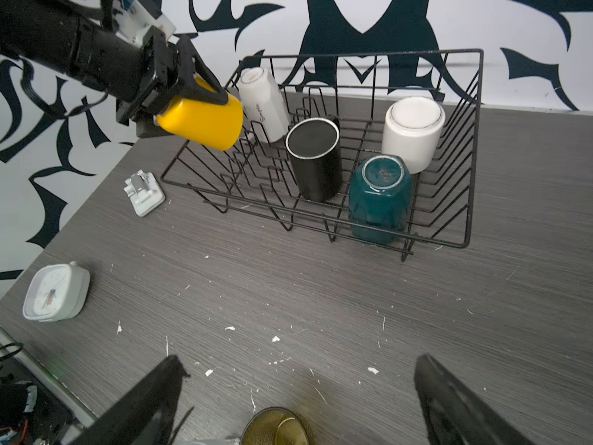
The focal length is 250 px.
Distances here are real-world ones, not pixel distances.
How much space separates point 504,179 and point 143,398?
0.52 metres

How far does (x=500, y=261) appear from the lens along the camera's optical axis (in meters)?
0.34

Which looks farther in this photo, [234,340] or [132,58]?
[234,340]

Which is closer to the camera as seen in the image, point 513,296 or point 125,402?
point 125,402

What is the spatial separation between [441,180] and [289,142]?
271 millimetres

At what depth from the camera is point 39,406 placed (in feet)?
1.28

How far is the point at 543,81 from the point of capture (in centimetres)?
45.1

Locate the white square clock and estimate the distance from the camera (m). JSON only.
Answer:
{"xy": [57, 293], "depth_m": 0.445}

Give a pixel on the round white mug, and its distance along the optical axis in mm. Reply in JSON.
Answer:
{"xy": [413, 130], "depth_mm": 354}

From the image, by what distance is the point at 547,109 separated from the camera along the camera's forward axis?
47.2cm

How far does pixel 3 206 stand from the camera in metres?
0.55

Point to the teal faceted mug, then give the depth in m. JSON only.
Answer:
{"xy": [379, 197], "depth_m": 0.285}

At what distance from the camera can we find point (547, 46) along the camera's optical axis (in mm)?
415

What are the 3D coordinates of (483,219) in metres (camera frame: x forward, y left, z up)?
(0.379, -0.287, 0.004)

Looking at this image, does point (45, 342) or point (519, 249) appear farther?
point (45, 342)

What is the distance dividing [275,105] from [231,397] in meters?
0.46

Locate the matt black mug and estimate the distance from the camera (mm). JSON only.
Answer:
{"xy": [316, 165], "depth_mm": 358}

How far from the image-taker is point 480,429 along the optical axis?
0.204ft

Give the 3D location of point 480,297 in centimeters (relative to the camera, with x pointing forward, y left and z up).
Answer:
(32.8, -24.6, -9.4)

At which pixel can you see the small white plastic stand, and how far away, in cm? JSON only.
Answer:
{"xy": [144, 193], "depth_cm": 54.7}

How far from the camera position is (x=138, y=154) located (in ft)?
2.19

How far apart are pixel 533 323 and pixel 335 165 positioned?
0.32 metres

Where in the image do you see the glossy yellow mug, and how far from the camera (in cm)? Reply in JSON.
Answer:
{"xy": [207, 119], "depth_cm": 33.9}
